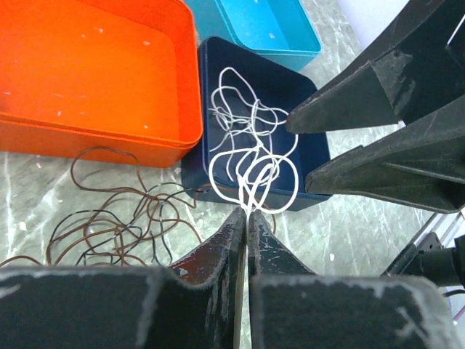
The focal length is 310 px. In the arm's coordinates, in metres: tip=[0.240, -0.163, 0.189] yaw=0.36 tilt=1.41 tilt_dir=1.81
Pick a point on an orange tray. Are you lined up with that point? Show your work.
Orange tray: at (77, 69)
Where the gripper would land if lowered straight down: (135, 270)
Offset right in the picture ≈ -0.095 m
Offset up in the picture ≈ 0.182 m
Picture right, in the arm's axes = (cos(yaw), sin(yaw)) = (cos(0.36), sin(0.36)) = (0.936, 0.352)
Picture up, in the arm's axes = (-sin(yaw), cos(yaw)) = (-0.352, 0.936)
Move = offset right · picture right + offset up · picture up = -0.095 · (0.936, 0.352) + 0.182 · (-0.352, 0.936) = (-0.153, 0.137) m
Target = tip + move = (0.240, -0.163) + (-0.153, 0.137) = (0.087, -0.026) m
Length of the move = √((-0.153)² + 0.137²) = 0.205 m
Lined up (within 0.02 m)? 0.205 ≥ 0.02, so no
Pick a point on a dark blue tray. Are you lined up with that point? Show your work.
Dark blue tray: at (282, 87)
Where the gripper would land if lowered straight down: (135, 270)
Offset right in the picture ≈ 0.150 m
Offset up in the picture ≈ 0.276 m
Picture right, in the arm's axes = (cos(yaw), sin(yaw)) = (cos(0.36), sin(0.36)) = (0.936, 0.352)
Picture up, in the arm's axes = (-sin(yaw), cos(yaw)) = (-0.352, 0.936)
Move = offset right · picture right + offset up · picture up = 0.150 · (0.936, 0.352) + 0.276 · (-0.352, 0.936) = (0.043, 0.311) m
Target = tip + move = (0.240, -0.163) + (0.043, 0.311) = (0.283, 0.148) m
Length of the move = √(0.043² + 0.311²) = 0.314 m
Lined up (within 0.02 m)? 0.314 ≥ 0.02, so no
